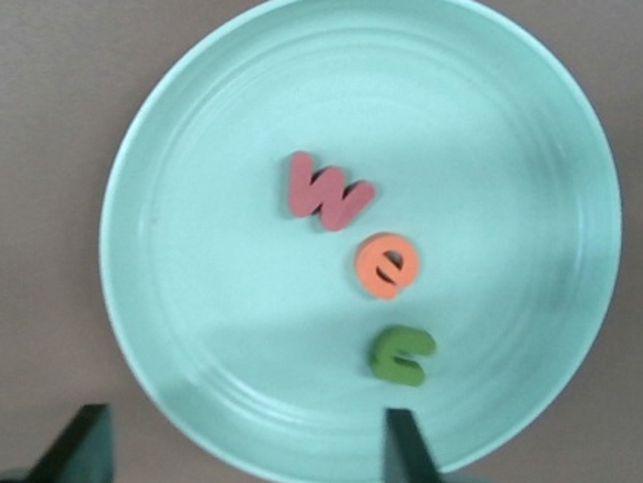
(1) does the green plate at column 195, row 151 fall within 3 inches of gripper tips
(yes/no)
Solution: No.
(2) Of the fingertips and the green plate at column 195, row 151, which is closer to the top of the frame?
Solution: The green plate at column 195, row 151.
